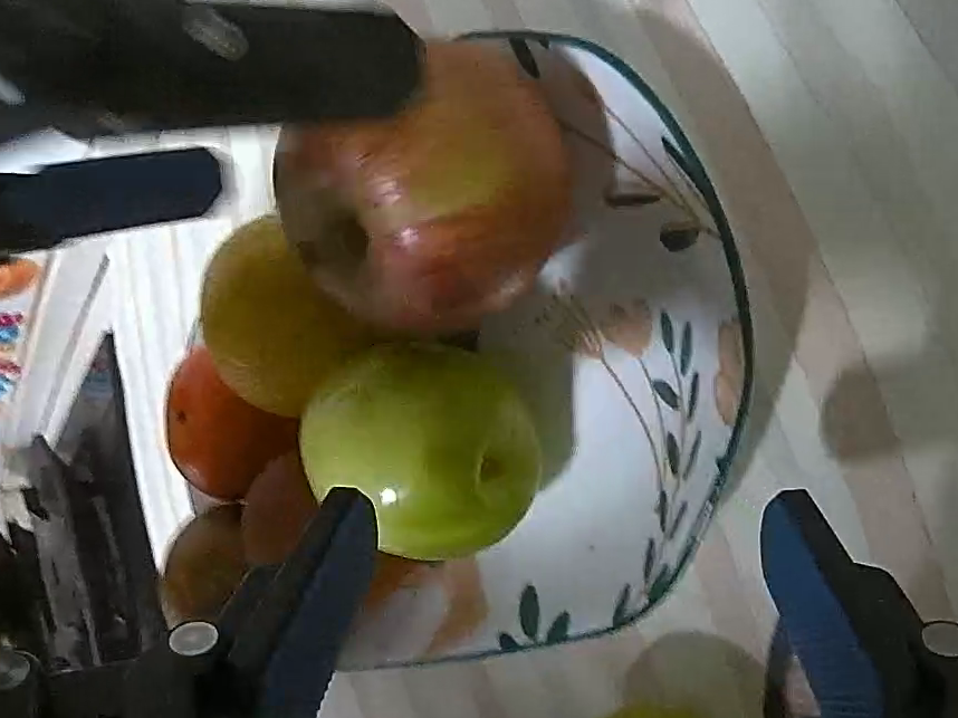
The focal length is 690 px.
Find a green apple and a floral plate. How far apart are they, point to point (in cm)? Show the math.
Green apple: at (419, 449), depth ~ 13.6 cm
Floral plate: at (682, 410), depth ~ 14.8 cm
Gap across the image ~ 5.5 cm
Depth gap = 14.8 - 13.6 = 1.2 cm
Straight-line distance = sqrt(gap across the image**2 + depth gap**2) = sqrt(5.5**2 + 1.2**2) = 5.6 cm
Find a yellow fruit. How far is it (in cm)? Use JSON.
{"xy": [265, 323], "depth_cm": 15.7}
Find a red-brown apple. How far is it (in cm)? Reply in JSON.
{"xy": [425, 199], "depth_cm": 11.6}
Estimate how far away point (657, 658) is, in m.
0.16
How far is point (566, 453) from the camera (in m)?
0.17
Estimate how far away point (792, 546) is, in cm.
9.6
